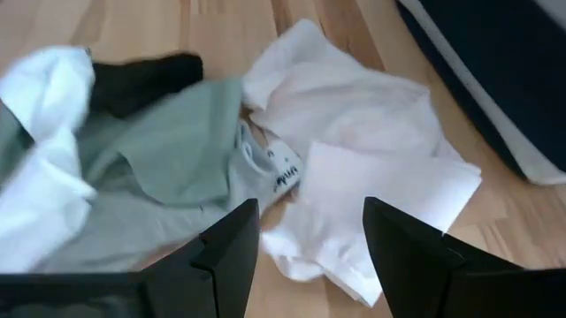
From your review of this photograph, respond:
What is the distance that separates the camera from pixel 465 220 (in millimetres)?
187

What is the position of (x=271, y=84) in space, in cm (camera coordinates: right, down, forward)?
(-1.3, -5.9, 22.6)

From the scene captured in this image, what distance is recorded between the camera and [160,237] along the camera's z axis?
178 millimetres

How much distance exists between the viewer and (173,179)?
18.9cm

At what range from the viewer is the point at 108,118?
0.22 meters

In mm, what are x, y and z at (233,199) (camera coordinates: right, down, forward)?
(-34, 24, 175)

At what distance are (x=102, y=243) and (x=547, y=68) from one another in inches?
10.82

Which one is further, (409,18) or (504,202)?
(409,18)

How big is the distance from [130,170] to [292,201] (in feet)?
0.37

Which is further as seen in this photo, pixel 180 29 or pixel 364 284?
pixel 180 29

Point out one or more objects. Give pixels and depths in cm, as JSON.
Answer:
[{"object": "grey-green cloth", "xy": [169, 168], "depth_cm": 18.9}, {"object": "white cloth", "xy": [371, 132], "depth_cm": 20.4}]

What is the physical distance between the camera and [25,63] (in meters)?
0.22

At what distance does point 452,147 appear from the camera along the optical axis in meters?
0.21

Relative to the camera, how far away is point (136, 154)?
0.18 metres

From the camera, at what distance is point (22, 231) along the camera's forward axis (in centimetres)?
16.6

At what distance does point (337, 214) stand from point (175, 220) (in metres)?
0.10

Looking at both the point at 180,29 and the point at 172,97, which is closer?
the point at 172,97

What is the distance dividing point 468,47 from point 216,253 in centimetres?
21.7
